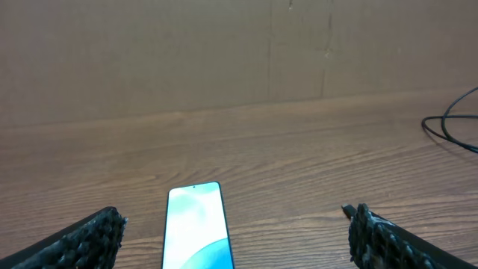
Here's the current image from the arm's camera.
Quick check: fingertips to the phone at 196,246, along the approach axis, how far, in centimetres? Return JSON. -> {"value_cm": 11.7}
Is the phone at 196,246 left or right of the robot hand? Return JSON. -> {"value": "left"}
